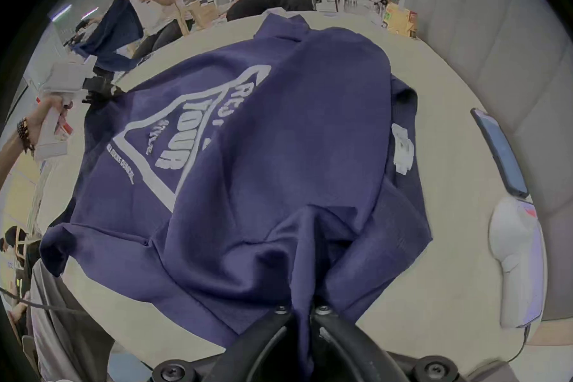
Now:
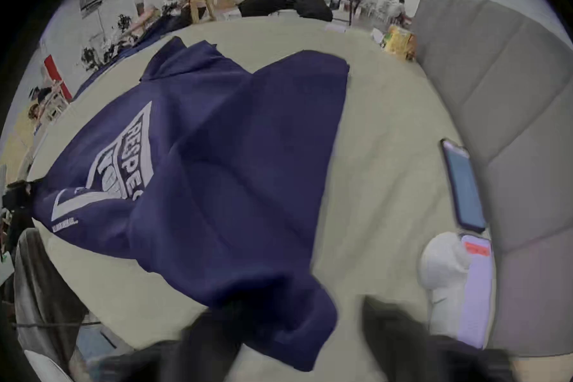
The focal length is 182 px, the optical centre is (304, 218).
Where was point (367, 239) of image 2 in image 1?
[443, 212]
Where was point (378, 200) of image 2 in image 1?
[442, 170]
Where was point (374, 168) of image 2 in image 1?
[428, 138]
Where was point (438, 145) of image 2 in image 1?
[471, 114]
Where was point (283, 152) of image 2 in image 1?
[339, 124]
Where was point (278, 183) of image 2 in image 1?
[344, 157]
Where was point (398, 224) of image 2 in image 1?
[464, 194]
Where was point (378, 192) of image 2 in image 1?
[439, 161]
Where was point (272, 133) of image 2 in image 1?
[320, 106]
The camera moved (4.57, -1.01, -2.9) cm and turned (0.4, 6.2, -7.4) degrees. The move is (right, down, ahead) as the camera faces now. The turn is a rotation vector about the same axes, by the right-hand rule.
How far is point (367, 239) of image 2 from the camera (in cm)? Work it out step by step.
Match in image 1: (443, 212)
Lens distortion: too large to triangulate
Depth by eye ≈ 17.1 cm
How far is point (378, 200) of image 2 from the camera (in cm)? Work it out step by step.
Match in image 1: (442, 170)
Lens distortion: too large to triangulate
Depth by eye ≈ 18.6 cm
